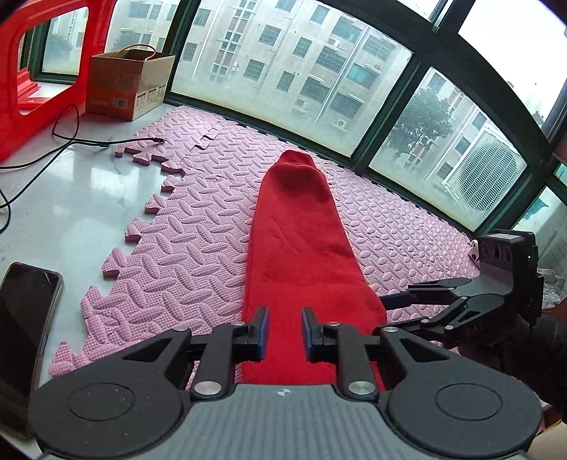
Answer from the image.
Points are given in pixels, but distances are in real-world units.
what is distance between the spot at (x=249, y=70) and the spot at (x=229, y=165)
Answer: That's roughly 0.343 m.
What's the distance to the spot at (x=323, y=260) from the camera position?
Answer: It's roughly 0.319 m from the lens.
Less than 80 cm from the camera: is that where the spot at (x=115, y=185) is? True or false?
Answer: true
